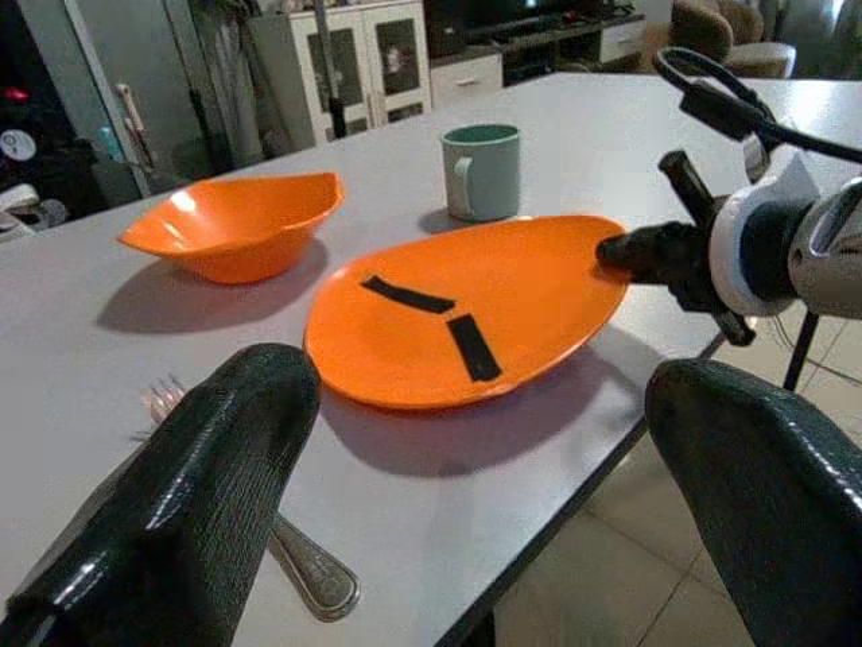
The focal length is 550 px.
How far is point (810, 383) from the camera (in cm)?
124.1
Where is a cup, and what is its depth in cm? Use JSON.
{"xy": [480, 154], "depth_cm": 50.3}
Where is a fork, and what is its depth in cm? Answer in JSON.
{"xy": [327, 585], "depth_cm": 22.4}
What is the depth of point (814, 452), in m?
0.062
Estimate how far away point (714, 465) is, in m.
0.078
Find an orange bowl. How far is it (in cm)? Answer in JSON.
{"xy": [232, 229], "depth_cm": 54.1}
